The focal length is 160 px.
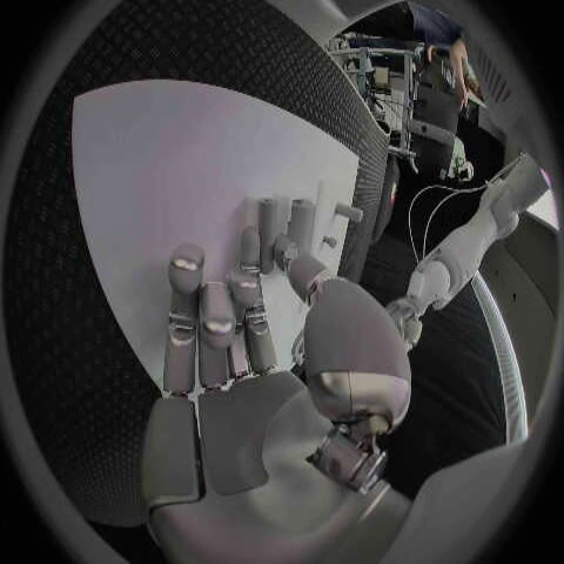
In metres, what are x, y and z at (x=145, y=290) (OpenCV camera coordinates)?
(-0.089, 0.005, 0.084)

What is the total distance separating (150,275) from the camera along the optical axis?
8.5 centimetres

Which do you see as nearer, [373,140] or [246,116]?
[246,116]

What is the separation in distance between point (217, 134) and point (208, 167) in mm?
20

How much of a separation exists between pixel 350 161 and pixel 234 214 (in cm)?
24.5

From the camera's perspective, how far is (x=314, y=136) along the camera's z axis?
0.489ft

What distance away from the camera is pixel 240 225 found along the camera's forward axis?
0.126 meters

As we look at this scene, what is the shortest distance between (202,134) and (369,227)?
2.037 feet

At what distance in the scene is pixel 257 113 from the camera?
97mm

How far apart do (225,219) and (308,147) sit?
0.375ft

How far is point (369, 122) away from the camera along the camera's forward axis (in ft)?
0.871

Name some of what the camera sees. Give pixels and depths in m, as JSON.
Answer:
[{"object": "small peg", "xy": [349, 214], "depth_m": 0.217}, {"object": "white board", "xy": [176, 178], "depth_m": 0.078}]

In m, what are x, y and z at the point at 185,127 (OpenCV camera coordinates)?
(-0.056, -0.075, 0.068)

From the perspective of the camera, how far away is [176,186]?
0.261 ft

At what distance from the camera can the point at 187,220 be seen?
0.092m

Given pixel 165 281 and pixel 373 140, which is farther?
pixel 373 140

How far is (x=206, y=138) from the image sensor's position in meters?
0.080

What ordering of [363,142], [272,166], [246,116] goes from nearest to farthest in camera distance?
[246,116]
[272,166]
[363,142]
